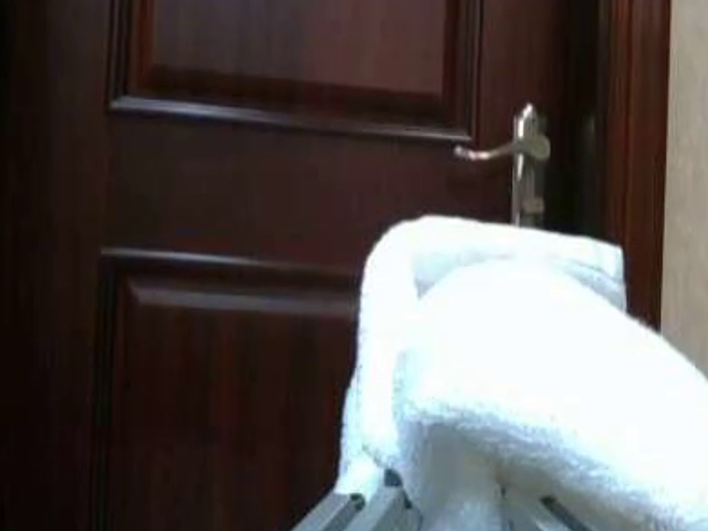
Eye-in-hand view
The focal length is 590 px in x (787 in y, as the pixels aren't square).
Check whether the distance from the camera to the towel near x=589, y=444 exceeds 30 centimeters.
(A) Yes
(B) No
(B) No
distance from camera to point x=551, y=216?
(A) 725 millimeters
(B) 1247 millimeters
(A) 725 millimeters
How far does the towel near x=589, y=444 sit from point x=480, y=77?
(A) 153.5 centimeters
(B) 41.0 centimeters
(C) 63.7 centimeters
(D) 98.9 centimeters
(C) 63.7 centimeters
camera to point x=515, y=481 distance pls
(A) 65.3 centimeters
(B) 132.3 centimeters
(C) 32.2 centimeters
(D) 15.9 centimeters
(D) 15.9 centimeters
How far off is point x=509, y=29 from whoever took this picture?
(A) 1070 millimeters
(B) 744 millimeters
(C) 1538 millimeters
(B) 744 millimeters
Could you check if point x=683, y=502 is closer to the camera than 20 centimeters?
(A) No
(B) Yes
(B) Yes
